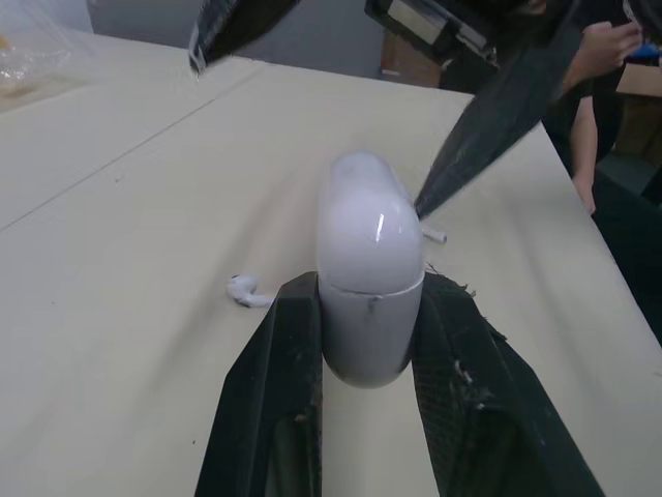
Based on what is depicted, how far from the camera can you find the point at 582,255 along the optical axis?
11.10 inches

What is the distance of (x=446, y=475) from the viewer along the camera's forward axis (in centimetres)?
6.7

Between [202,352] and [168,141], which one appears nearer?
[202,352]

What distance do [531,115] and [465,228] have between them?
20.4cm

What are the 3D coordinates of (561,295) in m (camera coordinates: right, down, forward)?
(0.139, 0.028, 0.245)

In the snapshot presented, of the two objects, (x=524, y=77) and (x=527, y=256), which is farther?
(x=527, y=256)

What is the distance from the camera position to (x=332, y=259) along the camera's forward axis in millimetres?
73

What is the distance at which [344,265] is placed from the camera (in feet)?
0.233

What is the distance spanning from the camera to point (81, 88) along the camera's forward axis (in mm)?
475

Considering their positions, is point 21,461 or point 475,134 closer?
point 475,134

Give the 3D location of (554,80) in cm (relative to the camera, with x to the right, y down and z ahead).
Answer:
(5.5, -4.2, 10.0)

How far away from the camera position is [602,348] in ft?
0.704

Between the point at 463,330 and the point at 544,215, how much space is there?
0.296 metres

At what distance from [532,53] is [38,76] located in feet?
1.697

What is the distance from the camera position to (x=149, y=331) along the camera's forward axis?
0.198 metres

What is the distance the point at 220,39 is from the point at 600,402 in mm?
214

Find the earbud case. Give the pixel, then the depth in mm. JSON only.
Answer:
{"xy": [366, 228], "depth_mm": 72}

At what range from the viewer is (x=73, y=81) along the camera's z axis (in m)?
0.492
